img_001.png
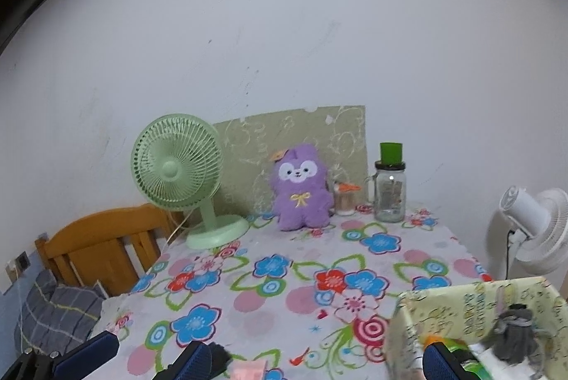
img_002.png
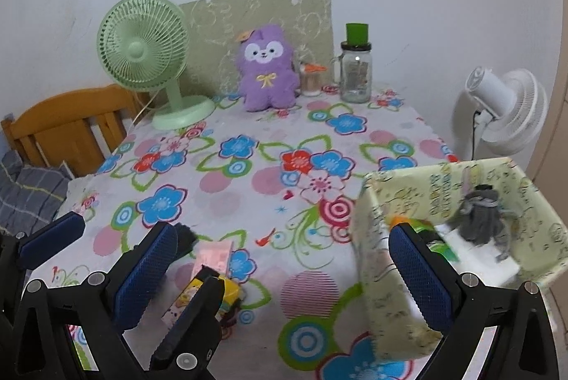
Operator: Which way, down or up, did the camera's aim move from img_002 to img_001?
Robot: Up
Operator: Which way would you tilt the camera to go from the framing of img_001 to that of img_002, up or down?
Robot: Down
